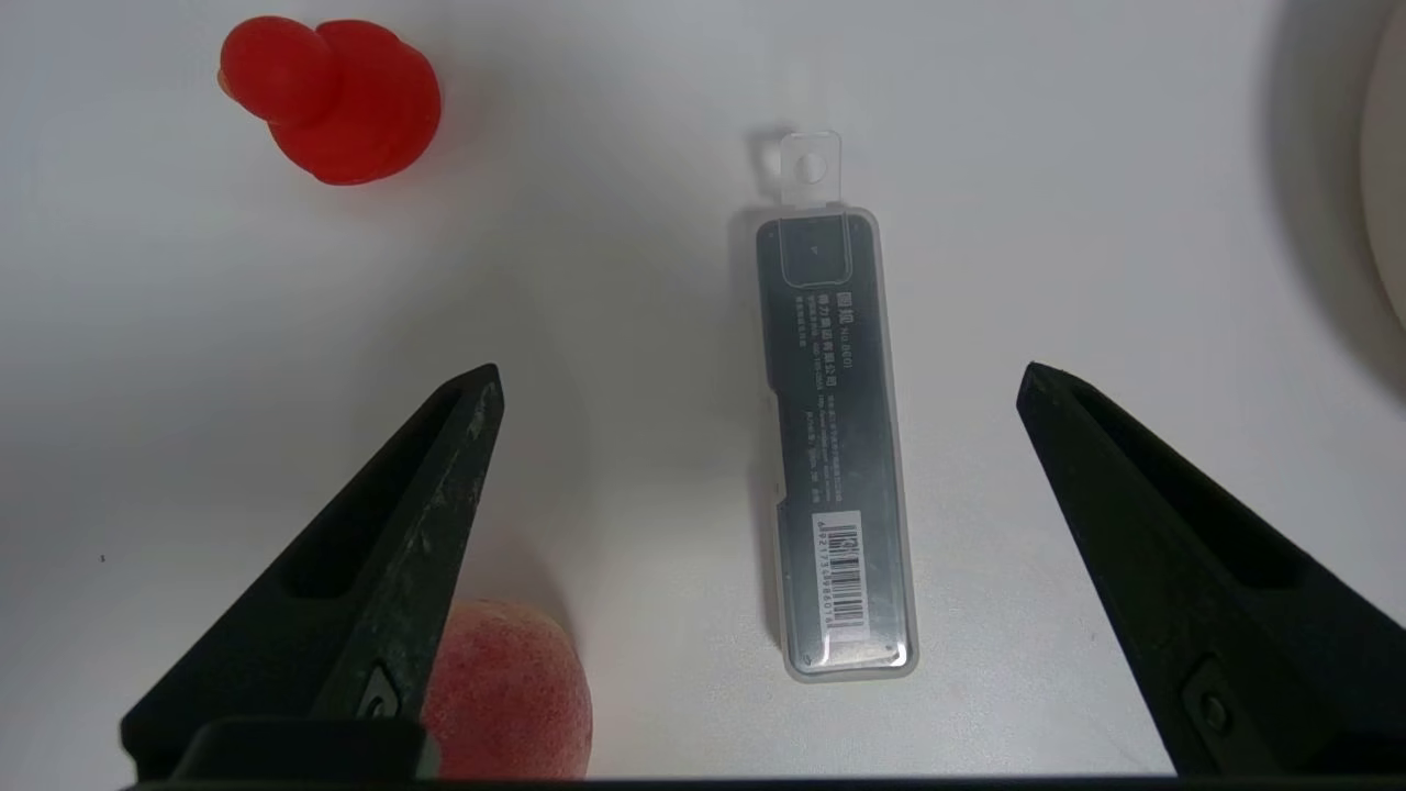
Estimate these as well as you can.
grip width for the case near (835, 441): 3.3 cm.
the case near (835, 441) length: 15.9 cm.
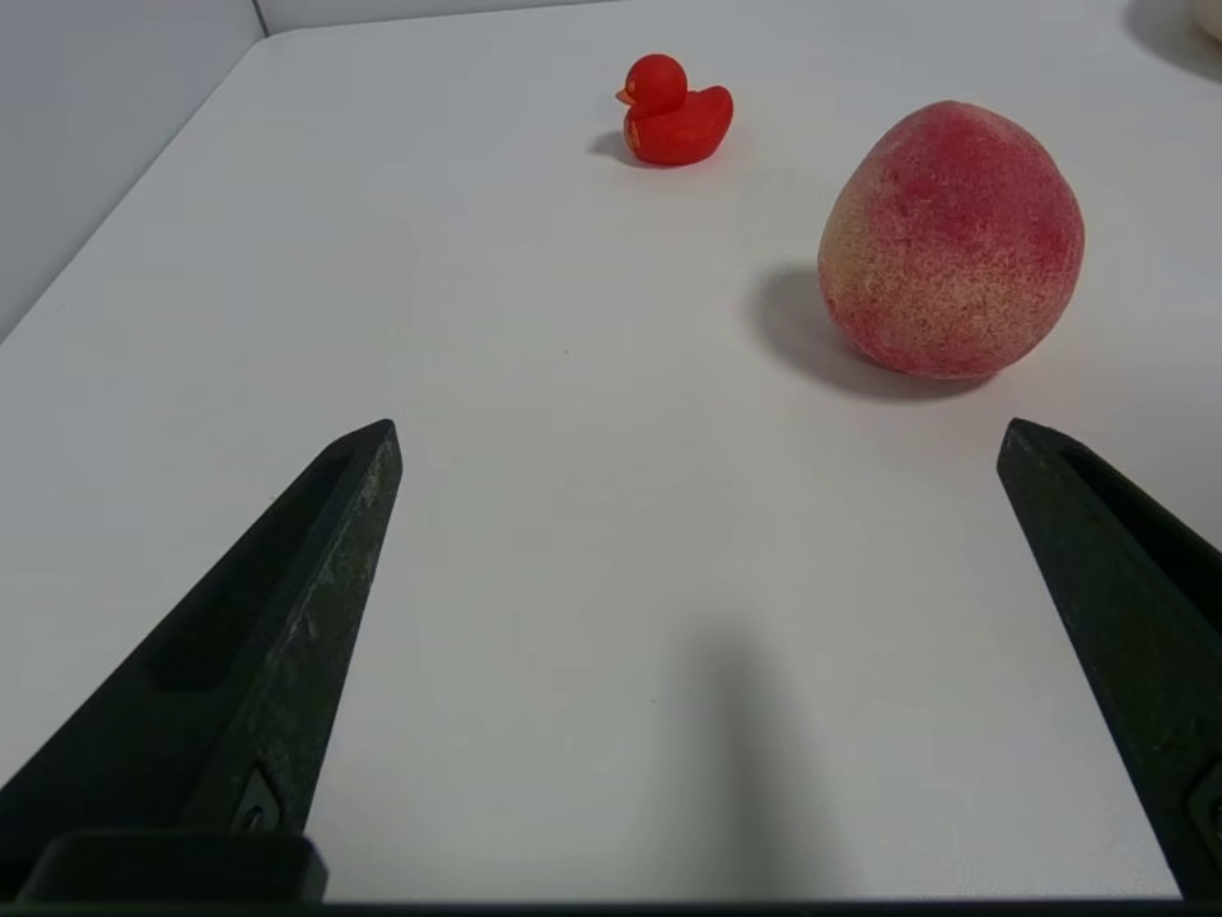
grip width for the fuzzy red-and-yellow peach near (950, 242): 7.2 cm.
